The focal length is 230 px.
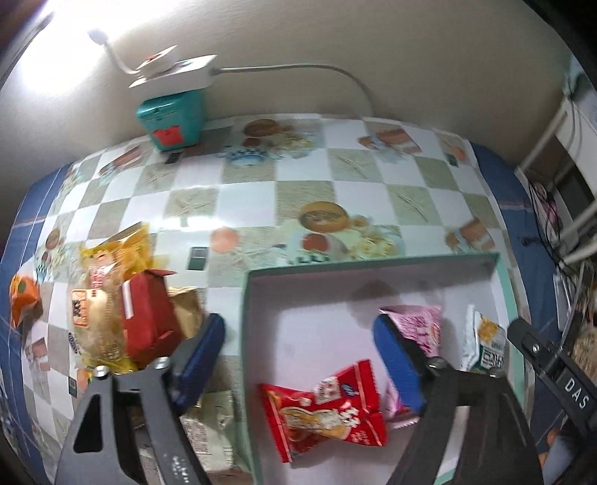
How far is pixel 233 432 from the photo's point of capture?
0.142m

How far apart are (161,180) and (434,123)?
0.467 metres

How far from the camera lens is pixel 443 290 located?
0.680ft

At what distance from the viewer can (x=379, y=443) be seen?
0.379 ft

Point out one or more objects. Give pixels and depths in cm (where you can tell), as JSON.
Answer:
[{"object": "pink packet", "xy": [418, 328], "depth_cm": 15.7}, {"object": "green-and-white packet", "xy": [485, 343], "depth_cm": 15.7}, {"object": "red snack packet", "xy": [328, 407], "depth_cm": 13.3}, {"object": "orange packet", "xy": [22, 299]}, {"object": "teal box", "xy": [172, 119], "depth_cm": 22.5}, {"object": "green-rimmed white box", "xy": [244, 336], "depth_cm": 16.3}]

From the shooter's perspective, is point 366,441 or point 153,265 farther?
point 153,265

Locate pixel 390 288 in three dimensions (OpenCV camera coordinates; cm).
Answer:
(8.9, 3.1, 20.7)

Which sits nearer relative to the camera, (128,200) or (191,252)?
(191,252)

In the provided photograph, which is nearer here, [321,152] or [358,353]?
[358,353]

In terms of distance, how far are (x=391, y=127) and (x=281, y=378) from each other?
369 millimetres

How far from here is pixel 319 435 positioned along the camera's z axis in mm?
133

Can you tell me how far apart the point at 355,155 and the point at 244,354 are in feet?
0.886

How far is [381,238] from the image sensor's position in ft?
0.756

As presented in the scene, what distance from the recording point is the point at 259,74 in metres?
0.250

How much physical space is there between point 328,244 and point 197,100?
271 millimetres

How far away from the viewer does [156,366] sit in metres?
0.068

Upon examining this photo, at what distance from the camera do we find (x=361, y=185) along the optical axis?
259 millimetres

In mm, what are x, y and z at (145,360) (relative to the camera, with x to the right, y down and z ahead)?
(-109, 75, 126)
